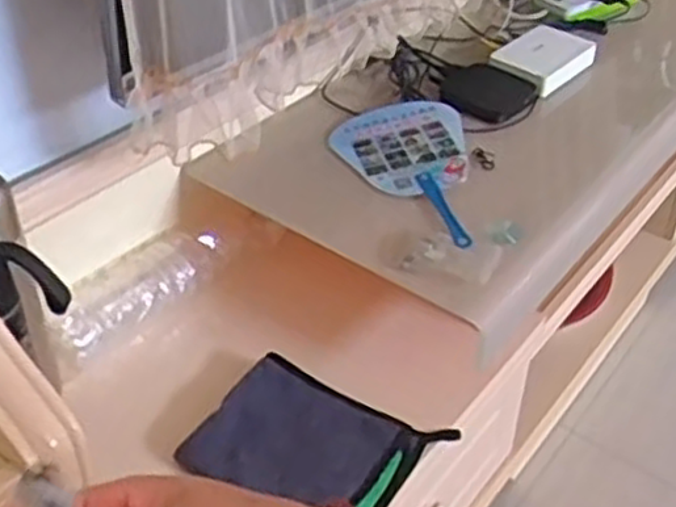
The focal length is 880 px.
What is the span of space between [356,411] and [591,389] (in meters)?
0.574

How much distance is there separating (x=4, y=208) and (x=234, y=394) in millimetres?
262

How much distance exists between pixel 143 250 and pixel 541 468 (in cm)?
61.3

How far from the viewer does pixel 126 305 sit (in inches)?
35.83

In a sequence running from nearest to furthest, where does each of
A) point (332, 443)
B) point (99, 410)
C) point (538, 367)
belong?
point (332, 443)
point (99, 410)
point (538, 367)

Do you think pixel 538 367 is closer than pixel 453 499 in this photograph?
No

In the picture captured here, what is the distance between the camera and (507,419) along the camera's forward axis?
3.343 feet

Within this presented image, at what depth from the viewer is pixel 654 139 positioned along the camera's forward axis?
3.273ft

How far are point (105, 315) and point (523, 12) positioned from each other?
73.2 centimetres

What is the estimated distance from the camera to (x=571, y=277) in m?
0.967

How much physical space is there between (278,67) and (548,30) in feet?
1.567

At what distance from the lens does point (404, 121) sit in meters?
1.019

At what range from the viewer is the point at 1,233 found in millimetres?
730

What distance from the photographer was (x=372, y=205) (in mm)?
909

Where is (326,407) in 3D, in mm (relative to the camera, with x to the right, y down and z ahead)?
(-10, 143, 843)

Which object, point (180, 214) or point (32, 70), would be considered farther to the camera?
point (180, 214)

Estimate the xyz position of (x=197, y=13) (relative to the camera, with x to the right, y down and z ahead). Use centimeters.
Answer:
(-11.6, -19.8, 72.6)

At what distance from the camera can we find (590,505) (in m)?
1.174

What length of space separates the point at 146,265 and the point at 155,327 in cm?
6.7

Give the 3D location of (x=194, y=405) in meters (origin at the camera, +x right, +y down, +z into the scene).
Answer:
(-0.134, 0.142, 0.863)

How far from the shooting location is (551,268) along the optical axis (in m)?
0.923

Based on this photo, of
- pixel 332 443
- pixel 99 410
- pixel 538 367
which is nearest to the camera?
pixel 332 443

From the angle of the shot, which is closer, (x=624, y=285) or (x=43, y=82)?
(x=43, y=82)
